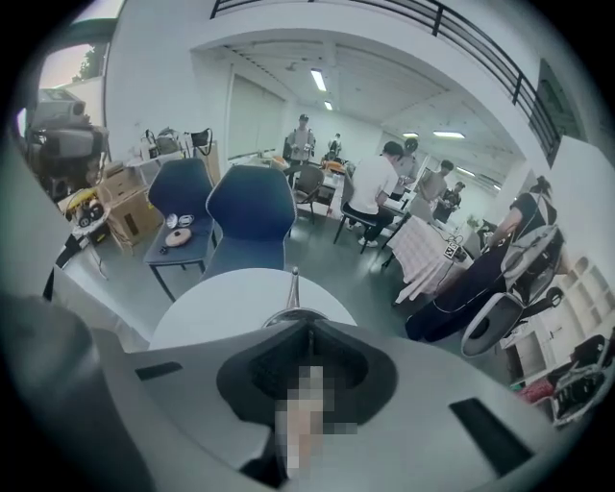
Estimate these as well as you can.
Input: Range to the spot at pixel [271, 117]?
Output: 4.45 m
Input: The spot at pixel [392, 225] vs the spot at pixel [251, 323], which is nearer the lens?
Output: the spot at pixel [251, 323]
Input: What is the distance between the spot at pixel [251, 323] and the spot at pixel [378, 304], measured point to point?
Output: 1.37 m
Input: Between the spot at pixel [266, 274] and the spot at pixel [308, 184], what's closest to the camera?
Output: the spot at pixel [266, 274]
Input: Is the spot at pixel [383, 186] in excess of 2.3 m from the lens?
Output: no
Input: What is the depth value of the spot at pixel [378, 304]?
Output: 1.35 m
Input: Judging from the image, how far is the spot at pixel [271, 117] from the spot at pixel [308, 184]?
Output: 5.41 m
